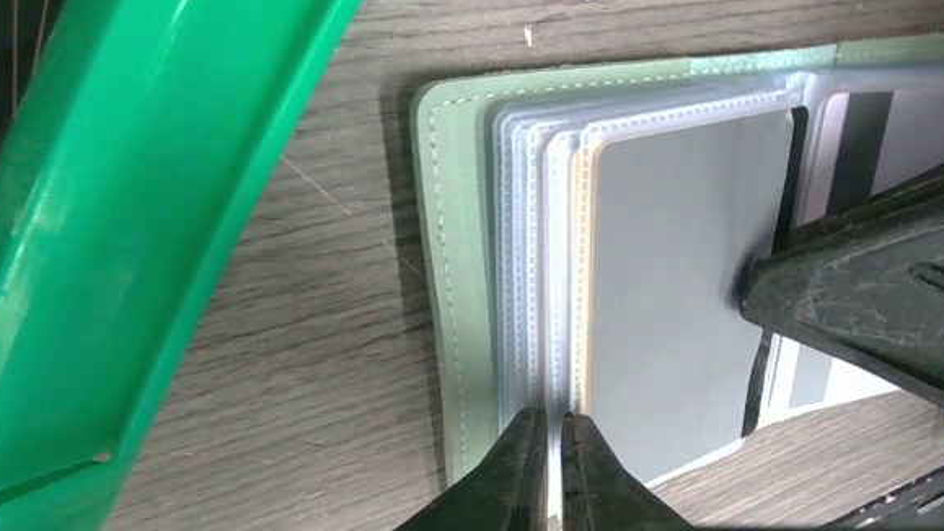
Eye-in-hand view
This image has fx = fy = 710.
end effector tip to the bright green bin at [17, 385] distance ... 3.8 inches
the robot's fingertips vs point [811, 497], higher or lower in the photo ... higher
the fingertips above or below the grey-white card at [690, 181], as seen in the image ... below
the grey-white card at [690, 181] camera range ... 5.6 inches
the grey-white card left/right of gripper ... right
